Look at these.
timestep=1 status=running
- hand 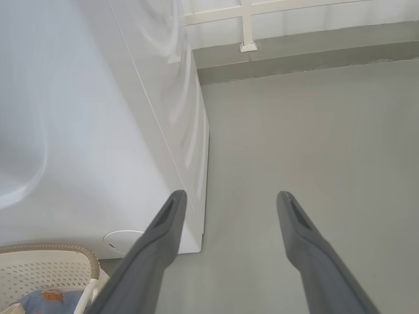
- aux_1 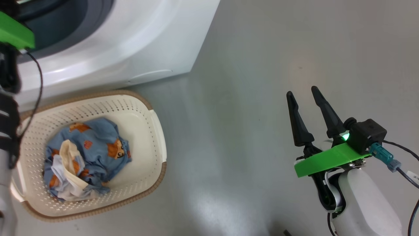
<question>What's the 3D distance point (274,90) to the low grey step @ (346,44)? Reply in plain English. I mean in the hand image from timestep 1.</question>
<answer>About 31.8 centimetres, straight-line.</answer>
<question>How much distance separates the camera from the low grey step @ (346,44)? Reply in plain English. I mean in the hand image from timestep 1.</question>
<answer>Around 77.5 centimetres.</answer>
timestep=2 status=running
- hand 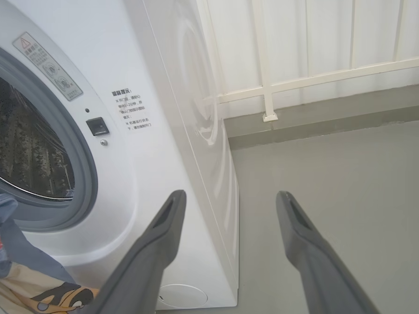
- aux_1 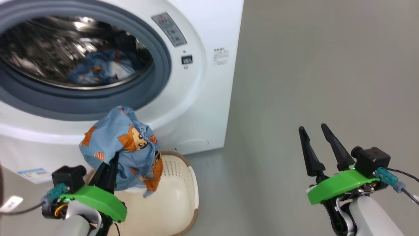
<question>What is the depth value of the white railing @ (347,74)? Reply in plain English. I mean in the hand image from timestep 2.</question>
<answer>Maybe 86.8 centimetres.</answer>
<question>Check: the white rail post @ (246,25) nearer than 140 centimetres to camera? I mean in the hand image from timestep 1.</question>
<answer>Yes</answer>
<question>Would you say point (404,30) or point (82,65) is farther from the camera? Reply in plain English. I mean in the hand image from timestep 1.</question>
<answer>Point (404,30), I'd say.</answer>
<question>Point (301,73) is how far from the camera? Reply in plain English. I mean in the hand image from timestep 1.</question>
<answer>I'd estimate 80.3 centimetres.</answer>
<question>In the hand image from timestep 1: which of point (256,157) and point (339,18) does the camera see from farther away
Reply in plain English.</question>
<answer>Point (339,18), I'd say.</answer>
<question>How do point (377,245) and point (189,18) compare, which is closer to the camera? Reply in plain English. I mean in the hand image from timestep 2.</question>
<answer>Point (189,18) sits closer.</answer>
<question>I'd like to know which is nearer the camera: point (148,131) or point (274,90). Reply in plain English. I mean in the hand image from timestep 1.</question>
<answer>point (148,131)</answer>
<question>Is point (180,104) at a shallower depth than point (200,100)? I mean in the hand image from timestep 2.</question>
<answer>Yes</answer>
